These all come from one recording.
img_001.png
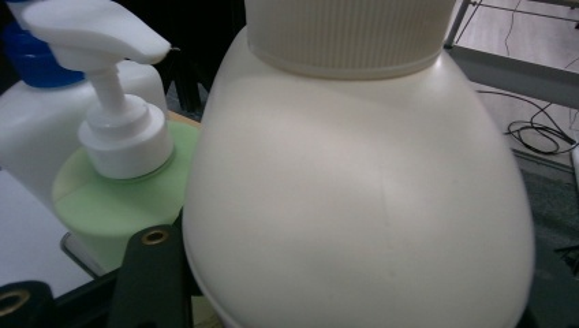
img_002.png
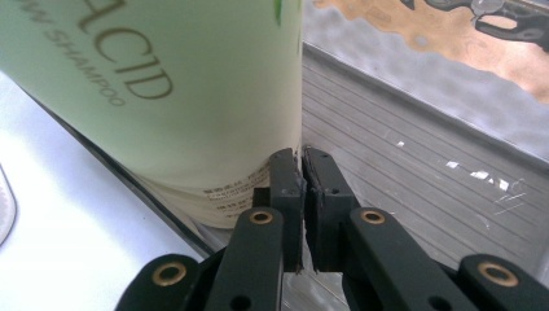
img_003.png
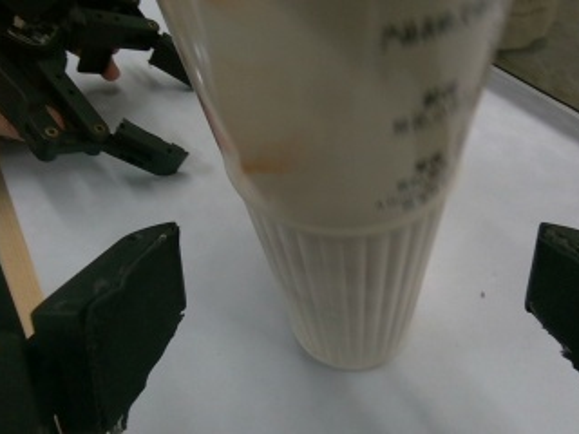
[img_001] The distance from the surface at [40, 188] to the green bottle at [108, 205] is 0.071m.
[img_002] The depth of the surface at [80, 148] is 0.190m.
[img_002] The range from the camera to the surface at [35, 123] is 0.203m.
